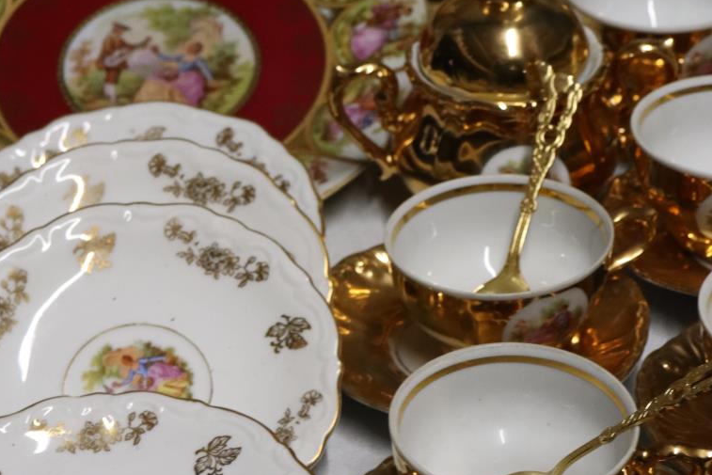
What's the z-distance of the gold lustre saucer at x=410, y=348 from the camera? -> ~970 mm
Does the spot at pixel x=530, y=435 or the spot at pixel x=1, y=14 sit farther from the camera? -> The spot at pixel x=1, y=14
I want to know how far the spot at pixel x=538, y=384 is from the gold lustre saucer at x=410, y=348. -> ~77 mm
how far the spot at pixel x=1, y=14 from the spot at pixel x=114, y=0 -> ~49 mm
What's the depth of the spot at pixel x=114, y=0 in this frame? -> ~1141 mm
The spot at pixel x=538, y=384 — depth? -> ~903 mm
